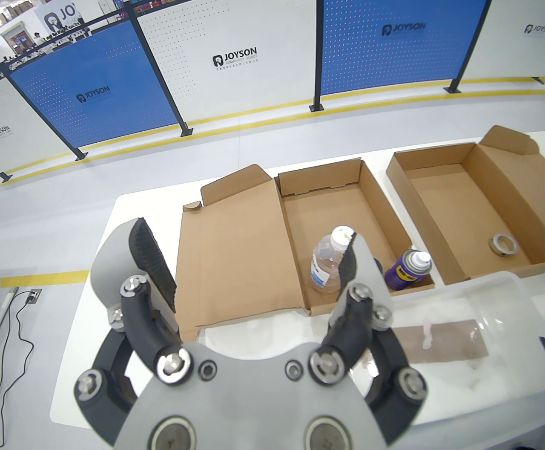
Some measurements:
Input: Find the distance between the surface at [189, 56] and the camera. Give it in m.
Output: 1.763 m or so.
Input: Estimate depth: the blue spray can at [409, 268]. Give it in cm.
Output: 31.2 cm, roughly.
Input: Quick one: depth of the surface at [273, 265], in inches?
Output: That's 15.4 in.
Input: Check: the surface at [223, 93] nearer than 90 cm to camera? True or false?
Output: False.
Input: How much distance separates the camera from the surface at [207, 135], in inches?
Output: About 88.5 in from the camera.
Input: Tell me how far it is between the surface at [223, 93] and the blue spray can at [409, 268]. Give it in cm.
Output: About 234.2 cm apart.
